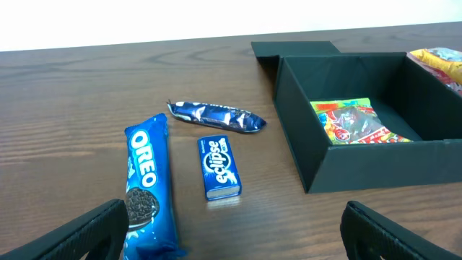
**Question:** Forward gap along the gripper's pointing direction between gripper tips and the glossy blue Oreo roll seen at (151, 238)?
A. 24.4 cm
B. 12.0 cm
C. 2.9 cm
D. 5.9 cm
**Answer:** D

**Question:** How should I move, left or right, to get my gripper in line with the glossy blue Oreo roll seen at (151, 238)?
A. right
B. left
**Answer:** B

